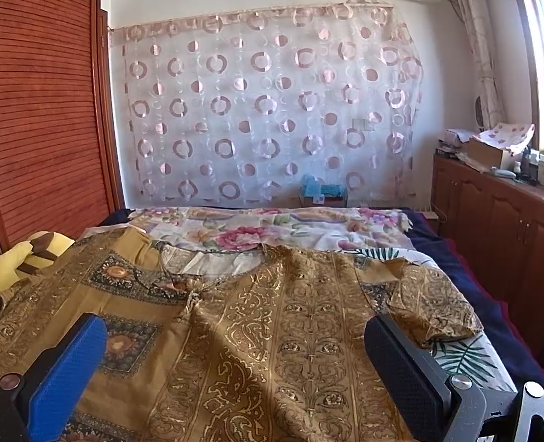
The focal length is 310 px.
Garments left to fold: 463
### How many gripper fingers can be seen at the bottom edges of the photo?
Two

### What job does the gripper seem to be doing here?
Handling or folding clothing

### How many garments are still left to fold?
463 garments

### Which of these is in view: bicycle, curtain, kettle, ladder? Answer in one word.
Curtain

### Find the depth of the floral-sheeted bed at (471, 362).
Depth: 26.4 cm.

